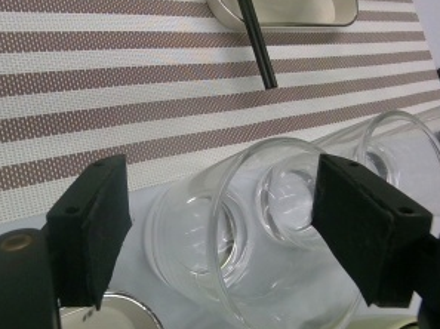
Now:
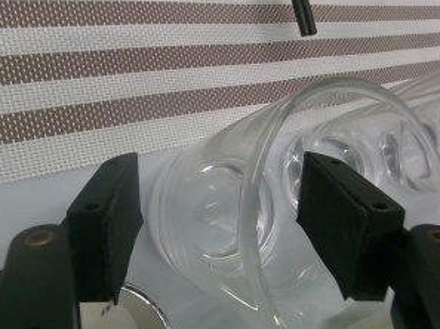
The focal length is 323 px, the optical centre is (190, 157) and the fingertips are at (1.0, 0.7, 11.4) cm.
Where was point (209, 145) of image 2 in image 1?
[194, 181]
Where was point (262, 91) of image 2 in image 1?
[236, 133]
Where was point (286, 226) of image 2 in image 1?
[259, 246]
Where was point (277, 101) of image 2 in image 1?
[251, 141]
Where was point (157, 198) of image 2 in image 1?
[151, 226]
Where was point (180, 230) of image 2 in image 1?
[169, 251]
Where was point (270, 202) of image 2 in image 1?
[244, 226]
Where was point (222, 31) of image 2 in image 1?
[201, 86]
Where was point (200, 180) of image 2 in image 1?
[186, 209]
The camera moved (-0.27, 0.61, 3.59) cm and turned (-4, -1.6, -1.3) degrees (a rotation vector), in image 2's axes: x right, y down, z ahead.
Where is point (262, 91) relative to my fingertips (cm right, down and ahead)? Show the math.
Same point in image 1: (236, 133)
Lens distortion: small
Corrected for the turn = (236, 133) rotated by (4, 1.6, 1.3) degrees = (246, 111)
Parallax in y = 111 - 91 = 20 px
Pixels from centre = 111 - 157 = -46 px
Depth = (focal length * move down - pixels from centre * move ahead) / parallax = (323 * 0.61 - (-46) * 3.59) / 20 = (197.03 - (-165.14)) / 20 = 362.17 / 20 = 18.1 cm
Right of the camera = (x - centre x) * depth / focal length = (262 - 190) * 18.1 / 323 = 4.0 cm
Down from the camera = (y - centre y) * depth / focal length = (91 - 157) * 18.1 / 323 = -3.7 cm
From the fingertips = (right, down, depth) - fingertips = (4.0, -3.7, 18.1) - (1.0, 0.7, 11.4) = (3.0, -4.4, 6.7) cm
Would closing now pinch that exact spot? no
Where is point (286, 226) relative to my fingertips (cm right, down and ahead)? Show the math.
Same point in image 1: (259, 246)
Lens distortion: small
Corrected for the turn = (259, 246) rotated by (4, 1.6, 1.3) degrees = (265, 224)
Parallax in x = 265 - 286 = -21 px
Pixels from centre = 265 - 190 = 75 px
Depth = (focal length * move right - pixels from centre * move ahead) / parallax = (323 * (-0.27) - 75 * 3.59) / (-21) = (-87.21 - 269.25) / (-21) = -356.46 / (-21) = 17.0 cm
Right of the camera = (x - centre x) * depth / focal length = (286 - 190) * 17.0 / 323 = 5.1 cm
Down from the camera = (y - centre y) * depth / focal length = (226 - 157) * 17.0 / 323 = 3.6 cm
From the fingertips = (right, down, depth) - fingertips = (5.1, 3.6, 17.0) - (1.0, 0.7, 11.4) = (4.1, 2.9, 5.6) cm
Would closing now pinch that exact spot? no
